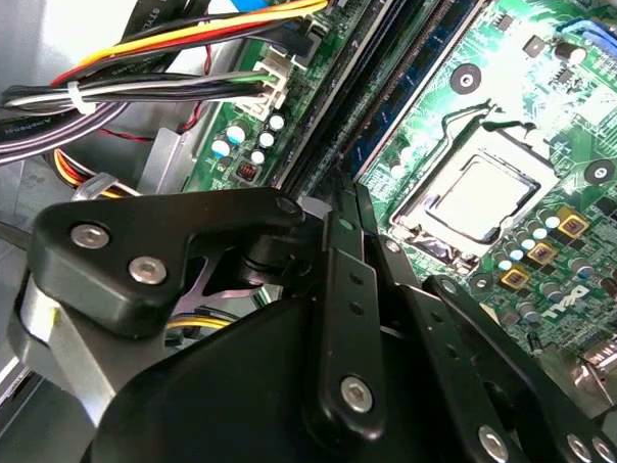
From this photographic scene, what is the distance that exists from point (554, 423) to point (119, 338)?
8.6cm

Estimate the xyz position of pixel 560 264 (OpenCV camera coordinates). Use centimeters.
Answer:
(12.7, 1.7, 20.1)

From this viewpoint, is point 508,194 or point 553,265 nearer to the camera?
point 508,194

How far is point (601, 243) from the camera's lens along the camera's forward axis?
19.3 cm

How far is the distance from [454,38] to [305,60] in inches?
2.18

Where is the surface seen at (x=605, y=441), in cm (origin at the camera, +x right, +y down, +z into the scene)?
(6.2, 4.4, 8.4)

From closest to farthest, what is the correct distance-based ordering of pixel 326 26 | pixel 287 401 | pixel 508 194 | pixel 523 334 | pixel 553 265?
pixel 287 401, pixel 326 26, pixel 508 194, pixel 553 265, pixel 523 334

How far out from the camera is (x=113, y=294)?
6.7 cm

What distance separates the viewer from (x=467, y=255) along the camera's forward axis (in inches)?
7.80

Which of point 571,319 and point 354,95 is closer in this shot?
point 354,95

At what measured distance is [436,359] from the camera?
80 mm

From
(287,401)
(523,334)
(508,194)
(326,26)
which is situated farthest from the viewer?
(523,334)

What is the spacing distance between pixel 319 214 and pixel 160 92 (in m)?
0.06

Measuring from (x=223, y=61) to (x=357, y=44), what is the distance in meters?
0.06

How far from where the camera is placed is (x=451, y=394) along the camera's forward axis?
7.3 centimetres

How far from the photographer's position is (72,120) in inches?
4.97

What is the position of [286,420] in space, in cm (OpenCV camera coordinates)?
(-0.3, 2.9, 6.3)

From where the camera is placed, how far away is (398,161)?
0.18 meters

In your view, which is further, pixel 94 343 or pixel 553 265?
pixel 553 265

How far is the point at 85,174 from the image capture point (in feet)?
0.57

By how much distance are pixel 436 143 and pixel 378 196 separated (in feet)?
0.12

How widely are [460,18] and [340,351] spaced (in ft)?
0.43

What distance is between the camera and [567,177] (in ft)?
0.57
